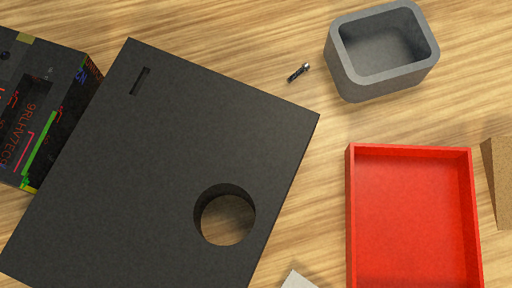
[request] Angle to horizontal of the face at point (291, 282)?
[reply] 0 degrees
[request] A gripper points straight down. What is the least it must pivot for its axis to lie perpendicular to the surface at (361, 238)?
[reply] 0 degrees
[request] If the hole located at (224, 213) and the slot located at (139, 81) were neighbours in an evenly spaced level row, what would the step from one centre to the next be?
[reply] 5 inches
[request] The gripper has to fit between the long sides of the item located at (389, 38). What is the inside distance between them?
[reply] 2 inches
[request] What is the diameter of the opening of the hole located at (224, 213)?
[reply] 2 inches
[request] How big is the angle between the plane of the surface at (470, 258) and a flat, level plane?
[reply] 90 degrees
